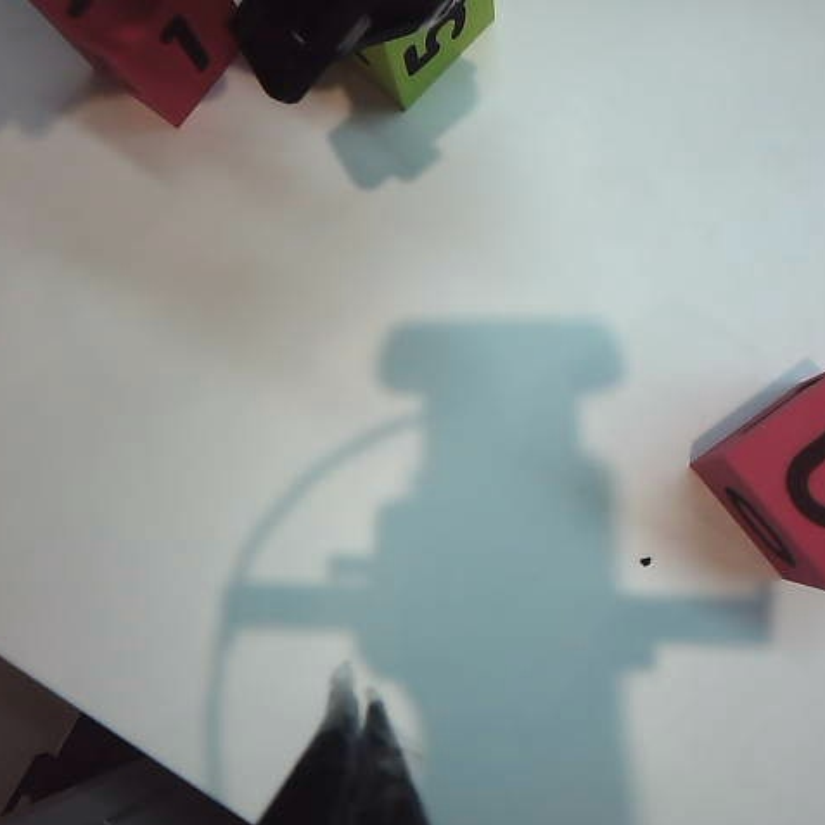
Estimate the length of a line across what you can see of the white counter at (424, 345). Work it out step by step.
Real size ≈ 26.4 cm
Edges: (424, 97), (424, 796)
Size in pixels = 796 - 97 = 699 px
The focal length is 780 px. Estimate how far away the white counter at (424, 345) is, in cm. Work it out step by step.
Distance from the camera = focal length * real size / size in pixels = 780 * 26.4 / 699 = 29.5 cm
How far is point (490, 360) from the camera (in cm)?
29.8
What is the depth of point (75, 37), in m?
0.289
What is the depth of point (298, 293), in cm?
31.0
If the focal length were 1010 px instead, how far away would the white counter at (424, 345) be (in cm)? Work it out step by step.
Distance from the camera = focal length * real size / size in pixels = 1010 * 26.4 / 699 = 38.1 cm
